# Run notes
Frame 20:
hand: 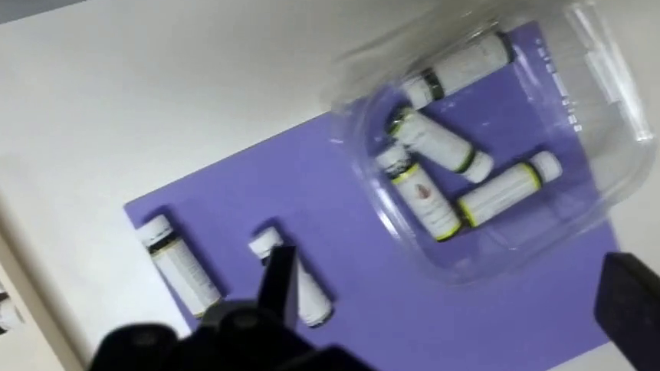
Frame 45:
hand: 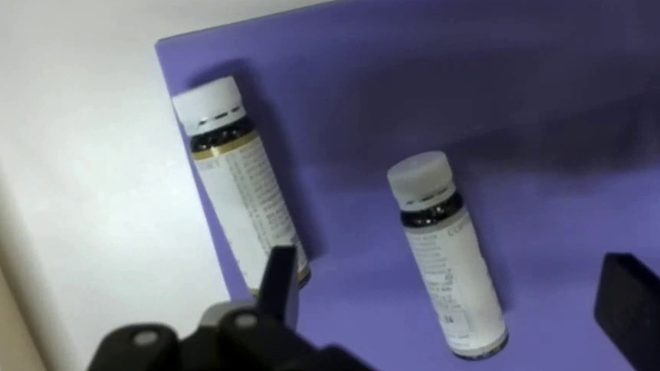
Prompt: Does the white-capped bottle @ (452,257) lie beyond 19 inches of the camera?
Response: No.

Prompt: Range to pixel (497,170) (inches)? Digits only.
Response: 8.2

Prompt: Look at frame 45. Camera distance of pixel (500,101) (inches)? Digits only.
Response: 7.9

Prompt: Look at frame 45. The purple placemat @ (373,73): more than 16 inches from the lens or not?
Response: No.

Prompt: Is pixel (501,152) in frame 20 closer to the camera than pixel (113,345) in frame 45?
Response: No.

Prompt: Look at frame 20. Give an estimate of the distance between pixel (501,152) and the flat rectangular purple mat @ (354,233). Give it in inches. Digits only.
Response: 5.0

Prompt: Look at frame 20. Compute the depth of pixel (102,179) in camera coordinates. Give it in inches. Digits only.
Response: 15.8

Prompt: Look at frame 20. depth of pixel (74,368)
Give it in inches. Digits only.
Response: 16.1

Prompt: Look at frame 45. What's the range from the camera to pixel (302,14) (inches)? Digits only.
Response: 7.7

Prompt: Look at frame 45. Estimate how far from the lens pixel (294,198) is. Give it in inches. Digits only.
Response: 8.4

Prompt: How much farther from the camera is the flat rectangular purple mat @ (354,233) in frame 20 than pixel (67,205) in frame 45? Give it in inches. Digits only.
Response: 7.9

